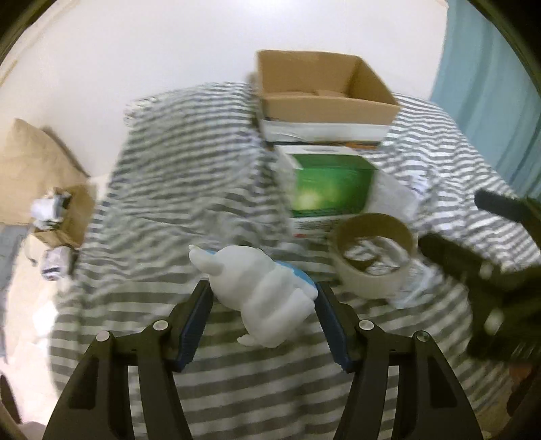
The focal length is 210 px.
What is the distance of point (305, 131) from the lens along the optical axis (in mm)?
275

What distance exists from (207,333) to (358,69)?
0.499 meters

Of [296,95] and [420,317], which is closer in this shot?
[420,317]

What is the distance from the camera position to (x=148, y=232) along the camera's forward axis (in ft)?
0.680

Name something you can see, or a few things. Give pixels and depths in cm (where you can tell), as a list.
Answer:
- white plush toy (263, 298): 9.5 cm
- open cardboard box (321, 91): 36.9 cm
- tape roll (373, 257): 18.6 cm
- beige pillow (30, 159)
- green box (329, 189): 17.3 cm

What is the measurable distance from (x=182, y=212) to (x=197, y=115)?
18.7cm

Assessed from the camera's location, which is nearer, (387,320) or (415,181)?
(387,320)

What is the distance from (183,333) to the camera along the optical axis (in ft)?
0.225

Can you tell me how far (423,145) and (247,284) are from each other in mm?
439

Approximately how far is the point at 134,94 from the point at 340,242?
1.871 feet

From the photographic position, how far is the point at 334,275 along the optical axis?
181mm

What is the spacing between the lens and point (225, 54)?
339 mm

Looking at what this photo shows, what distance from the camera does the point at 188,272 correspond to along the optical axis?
167 millimetres

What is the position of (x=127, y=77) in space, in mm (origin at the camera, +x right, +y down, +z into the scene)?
(-335, -380, 326)

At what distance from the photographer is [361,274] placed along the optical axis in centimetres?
14.6

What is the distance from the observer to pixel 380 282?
5.51 inches

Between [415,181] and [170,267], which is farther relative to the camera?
[415,181]

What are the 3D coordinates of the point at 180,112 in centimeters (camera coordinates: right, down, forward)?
(-15.0, -21.6, 31.4)
